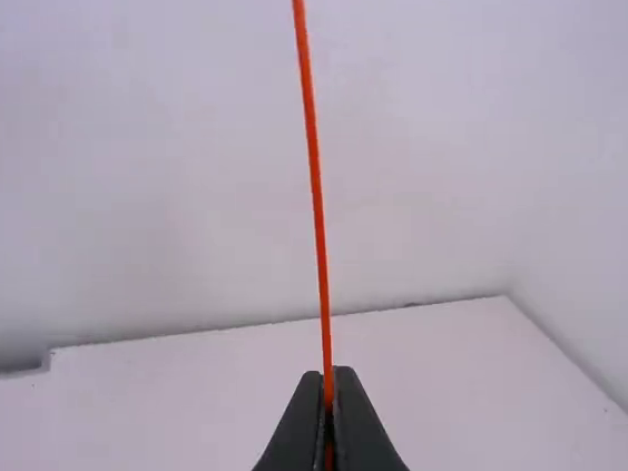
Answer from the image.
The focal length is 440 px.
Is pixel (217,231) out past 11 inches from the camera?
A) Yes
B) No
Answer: A)
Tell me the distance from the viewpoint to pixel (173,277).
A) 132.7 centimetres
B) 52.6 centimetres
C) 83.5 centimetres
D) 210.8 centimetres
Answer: B)
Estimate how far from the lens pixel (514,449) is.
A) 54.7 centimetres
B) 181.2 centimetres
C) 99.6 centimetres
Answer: A)
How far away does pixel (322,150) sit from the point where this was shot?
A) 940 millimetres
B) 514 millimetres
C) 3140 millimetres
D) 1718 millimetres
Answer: B)
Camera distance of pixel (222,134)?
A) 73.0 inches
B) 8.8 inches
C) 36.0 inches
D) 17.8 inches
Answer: D)
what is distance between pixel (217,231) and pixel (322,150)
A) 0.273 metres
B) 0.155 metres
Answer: B)
